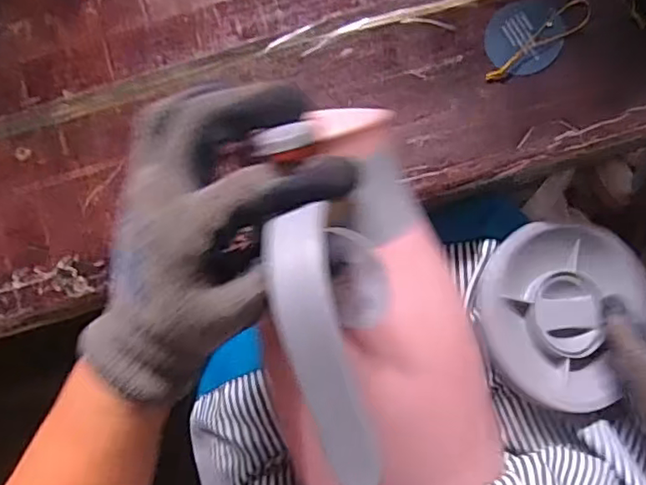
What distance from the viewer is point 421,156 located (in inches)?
15.35

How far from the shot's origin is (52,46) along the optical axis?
1.467ft

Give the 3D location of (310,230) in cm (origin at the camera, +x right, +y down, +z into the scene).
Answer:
(-0.4, -0.4, 25.7)

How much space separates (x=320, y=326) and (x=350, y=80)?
0.215 m

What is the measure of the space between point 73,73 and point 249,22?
0.126m

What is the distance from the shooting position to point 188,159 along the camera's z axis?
27.9 cm

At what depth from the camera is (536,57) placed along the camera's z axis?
1.259 ft

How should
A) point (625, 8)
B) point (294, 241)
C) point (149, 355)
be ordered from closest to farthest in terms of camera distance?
point (294, 241) < point (149, 355) < point (625, 8)

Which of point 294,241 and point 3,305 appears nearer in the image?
point 294,241

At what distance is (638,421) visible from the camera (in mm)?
392

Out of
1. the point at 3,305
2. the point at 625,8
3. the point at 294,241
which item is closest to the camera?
the point at 294,241

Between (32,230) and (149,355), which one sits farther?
(32,230)

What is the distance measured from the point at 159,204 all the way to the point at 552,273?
0.264 m

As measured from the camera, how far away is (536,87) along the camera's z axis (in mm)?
384

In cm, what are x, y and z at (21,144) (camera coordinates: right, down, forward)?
(-20.0, -6.4, 44.3)

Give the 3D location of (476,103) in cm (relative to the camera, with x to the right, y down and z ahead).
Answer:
(10.5, -9.3, 38.7)

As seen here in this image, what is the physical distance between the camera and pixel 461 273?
42.0 cm

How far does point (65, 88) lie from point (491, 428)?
0.372m

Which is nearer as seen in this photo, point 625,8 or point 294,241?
point 294,241

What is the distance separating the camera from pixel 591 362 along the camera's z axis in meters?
0.382

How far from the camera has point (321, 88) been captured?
1.336 feet

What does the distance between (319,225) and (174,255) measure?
0.215 feet

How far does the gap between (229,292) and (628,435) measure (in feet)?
1.029
